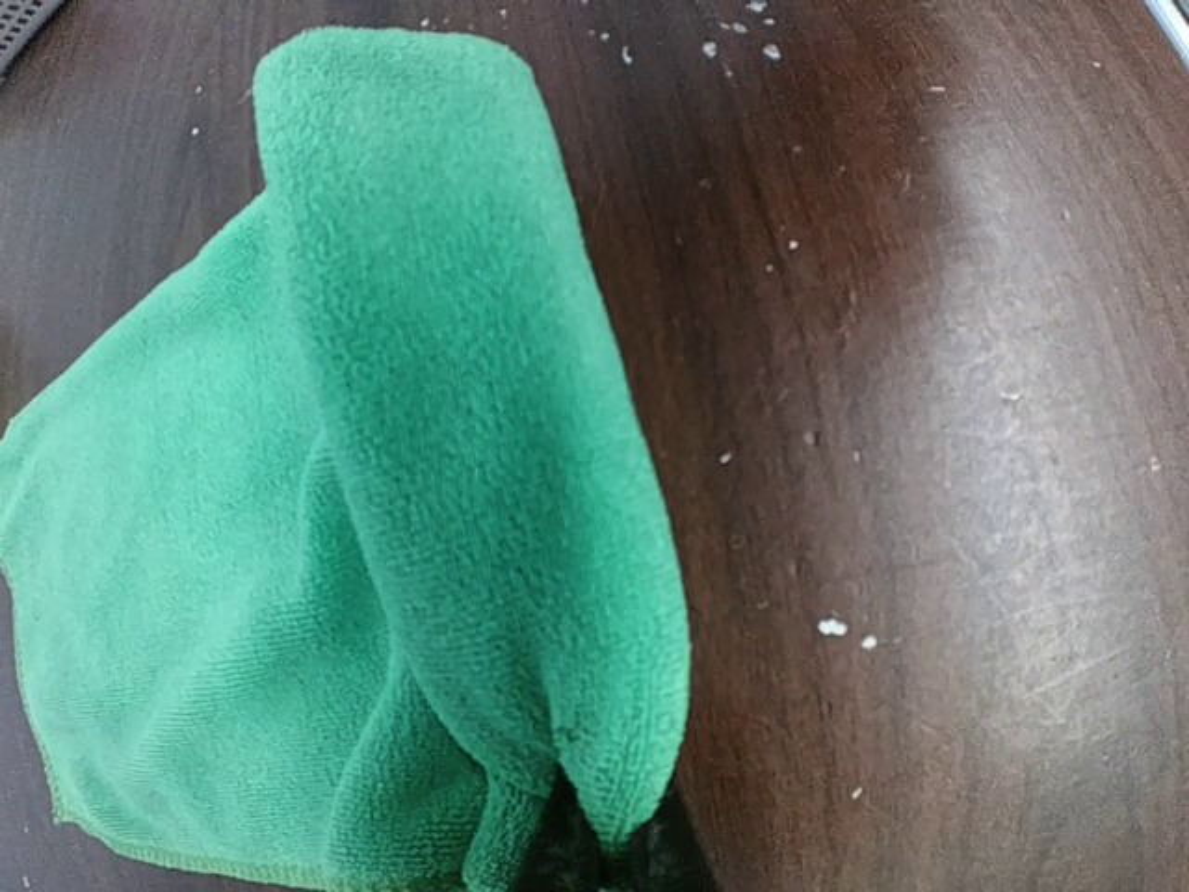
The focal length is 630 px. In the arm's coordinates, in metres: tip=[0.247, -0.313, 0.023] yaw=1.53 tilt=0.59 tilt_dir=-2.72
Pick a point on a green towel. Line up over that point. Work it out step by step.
Green towel: at (337, 543)
Spot straight below the gripper: (640, 759)
Error right in the picture ≈ -0.049 m
Error up in the picture ≈ 0.039 m
Picture right, in the arm's axes = (cos(yaw), sin(yaw)) = (cos(1.53), sin(1.53)) = (0.041, 0.999)
Picture up, in the arm's axes = (-sin(yaw), cos(yaw)) = (-0.999, 0.041)
Move = error right * picture right + error up * picture up = -0.049 * (0.041, 0.999) + 0.039 * (-0.999, 0.041) = (-0.041, -0.047) m
Goal = tip + move = (0.247, -0.313) + (-0.041, -0.047) = (0.206, -0.360) m
Distance to move = sqrt((-0.041)^2 + (-0.047)^2) = 0.062 m
Lined up before the move (within 0.02 m)? 0.062 >= 0.02, so no
